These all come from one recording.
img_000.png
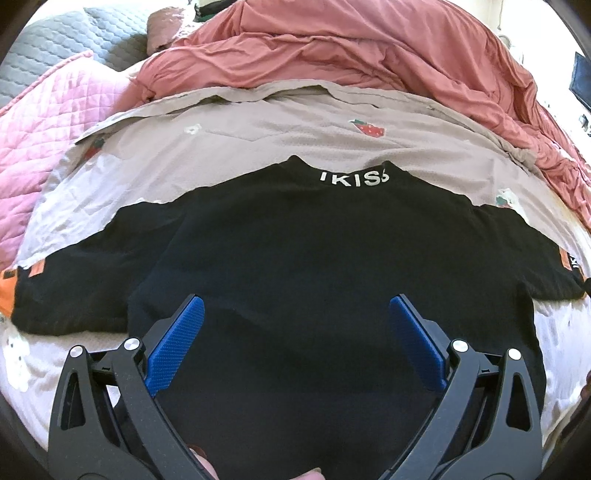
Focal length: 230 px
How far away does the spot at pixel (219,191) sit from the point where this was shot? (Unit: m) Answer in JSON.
{"answer_m": 0.242}
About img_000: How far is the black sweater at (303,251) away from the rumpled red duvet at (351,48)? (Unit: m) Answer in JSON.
{"answer_m": 0.505}
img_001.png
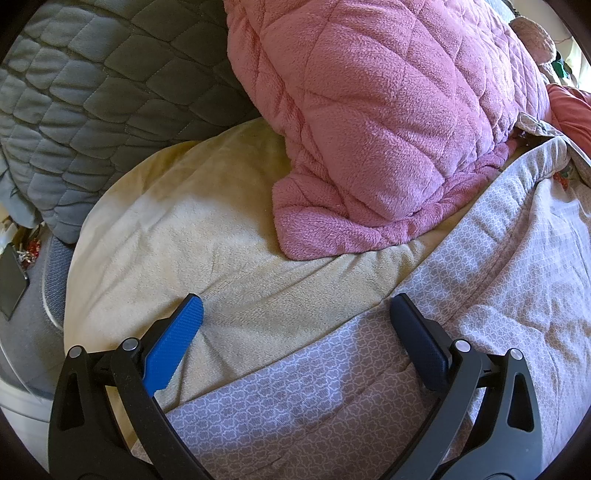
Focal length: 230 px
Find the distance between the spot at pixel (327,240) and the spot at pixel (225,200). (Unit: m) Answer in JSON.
{"answer_m": 0.075}
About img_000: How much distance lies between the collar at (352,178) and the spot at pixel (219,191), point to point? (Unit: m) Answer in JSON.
{"answer_m": 0.156}
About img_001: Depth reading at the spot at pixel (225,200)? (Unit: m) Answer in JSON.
{"answer_m": 0.148}
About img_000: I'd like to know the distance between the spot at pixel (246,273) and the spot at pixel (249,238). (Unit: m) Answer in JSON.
{"answer_m": 0.036}
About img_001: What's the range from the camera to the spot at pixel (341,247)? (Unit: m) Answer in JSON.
{"answer_m": 0.121}
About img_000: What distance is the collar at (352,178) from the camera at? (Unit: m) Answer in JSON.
{"answer_m": 0.263}
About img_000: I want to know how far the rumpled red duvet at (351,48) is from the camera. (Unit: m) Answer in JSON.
{"answer_m": 0.387}
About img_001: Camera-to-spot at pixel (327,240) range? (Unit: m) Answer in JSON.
{"answer_m": 0.121}
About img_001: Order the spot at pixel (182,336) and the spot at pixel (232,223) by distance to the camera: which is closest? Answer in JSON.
{"answer": "spot at pixel (182,336)"}
